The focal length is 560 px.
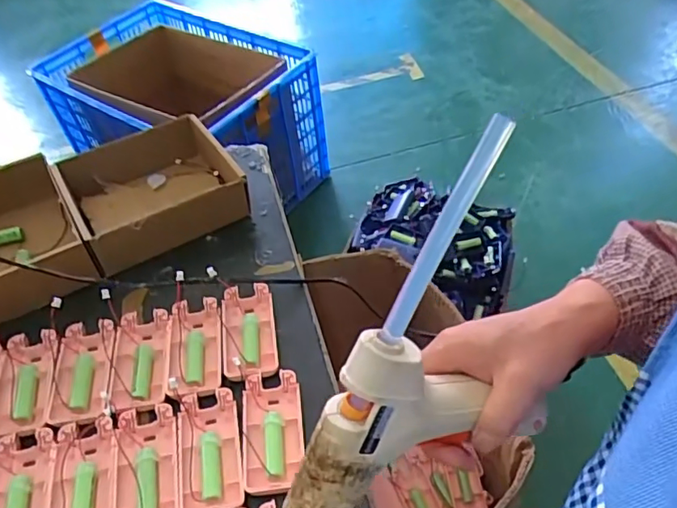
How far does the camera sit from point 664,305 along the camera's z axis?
13.95 inches

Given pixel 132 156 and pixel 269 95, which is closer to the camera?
pixel 132 156

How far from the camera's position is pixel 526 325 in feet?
1.090

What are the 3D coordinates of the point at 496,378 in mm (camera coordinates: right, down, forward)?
(90, 71, 318)

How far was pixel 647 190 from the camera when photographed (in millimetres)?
1753

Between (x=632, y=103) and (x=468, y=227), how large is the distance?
1.369m

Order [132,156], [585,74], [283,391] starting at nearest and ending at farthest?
[283,391]
[132,156]
[585,74]

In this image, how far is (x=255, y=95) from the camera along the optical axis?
4.365 ft

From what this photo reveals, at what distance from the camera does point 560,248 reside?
5.176 ft

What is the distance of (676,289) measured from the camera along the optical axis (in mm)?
348

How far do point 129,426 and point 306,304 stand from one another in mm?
186

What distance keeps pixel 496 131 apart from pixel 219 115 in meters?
1.143

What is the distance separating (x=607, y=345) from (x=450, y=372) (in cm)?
11.1

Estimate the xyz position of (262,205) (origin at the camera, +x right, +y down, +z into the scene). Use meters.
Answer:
(-0.084, -0.054, 0.620)

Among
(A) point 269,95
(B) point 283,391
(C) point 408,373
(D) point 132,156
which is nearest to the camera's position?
(C) point 408,373

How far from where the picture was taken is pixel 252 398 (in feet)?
1.457

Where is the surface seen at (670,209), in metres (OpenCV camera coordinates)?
(1.035, -0.140, 1.740)

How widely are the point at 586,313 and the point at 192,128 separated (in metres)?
0.467

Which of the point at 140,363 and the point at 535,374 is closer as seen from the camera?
the point at 535,374

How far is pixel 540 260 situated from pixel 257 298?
1215 millimetres

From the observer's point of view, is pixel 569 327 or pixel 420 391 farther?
pixel 569 327

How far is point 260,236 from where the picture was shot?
588 millimetres

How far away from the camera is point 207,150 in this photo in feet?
2.062
